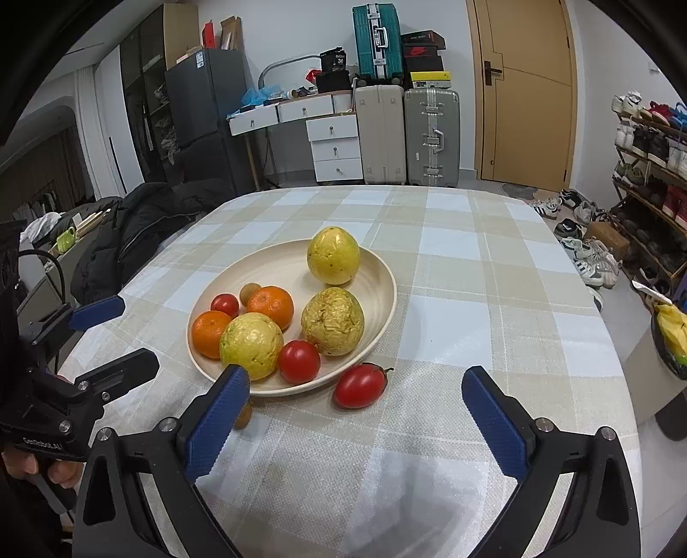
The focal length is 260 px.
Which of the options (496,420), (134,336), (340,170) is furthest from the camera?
(340,170)

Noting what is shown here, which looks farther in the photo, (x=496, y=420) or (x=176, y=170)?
(x=176, y=170)

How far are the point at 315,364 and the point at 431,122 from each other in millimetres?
1952

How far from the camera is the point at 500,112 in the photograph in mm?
1691

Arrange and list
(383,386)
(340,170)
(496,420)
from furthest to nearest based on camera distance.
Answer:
1. (340,170)
2. (383,386)
3. (496,420)

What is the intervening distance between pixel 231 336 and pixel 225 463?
103 millimetres

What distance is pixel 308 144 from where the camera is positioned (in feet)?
7.105

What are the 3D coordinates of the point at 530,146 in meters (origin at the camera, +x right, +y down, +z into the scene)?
(1.669, -1.445, 1.805)

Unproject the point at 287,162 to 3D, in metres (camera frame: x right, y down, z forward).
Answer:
(-0.686, -1.349, 2.330)

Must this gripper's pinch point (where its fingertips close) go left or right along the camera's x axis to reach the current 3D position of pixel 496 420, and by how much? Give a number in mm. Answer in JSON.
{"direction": "right", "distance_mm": 49}

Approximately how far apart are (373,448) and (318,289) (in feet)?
0.609

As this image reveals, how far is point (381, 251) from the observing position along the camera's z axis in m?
0.355

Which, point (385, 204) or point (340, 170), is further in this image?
point (340, 170)

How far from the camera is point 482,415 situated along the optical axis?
3.45 inches

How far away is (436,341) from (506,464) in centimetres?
17.2

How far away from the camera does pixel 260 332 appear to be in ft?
0.622

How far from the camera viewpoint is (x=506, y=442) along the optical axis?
67 mm

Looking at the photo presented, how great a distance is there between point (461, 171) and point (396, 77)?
3.657 ft

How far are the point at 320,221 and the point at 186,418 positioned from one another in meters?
0.417

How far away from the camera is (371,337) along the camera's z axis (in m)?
0.235

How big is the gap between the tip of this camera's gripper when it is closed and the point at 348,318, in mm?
77

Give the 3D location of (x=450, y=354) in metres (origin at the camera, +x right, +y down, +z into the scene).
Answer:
(0.083, 0.051, 0.220)

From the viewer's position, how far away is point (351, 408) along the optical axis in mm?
191

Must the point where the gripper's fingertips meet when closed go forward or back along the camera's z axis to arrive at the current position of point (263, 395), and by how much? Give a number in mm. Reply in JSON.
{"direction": "forward", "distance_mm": 47}

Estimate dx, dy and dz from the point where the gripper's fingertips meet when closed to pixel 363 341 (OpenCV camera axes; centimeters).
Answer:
(0.6, 0.3, 10.5)

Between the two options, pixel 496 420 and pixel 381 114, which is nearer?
pixel 496 420

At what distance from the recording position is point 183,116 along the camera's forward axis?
169.2 centimetres
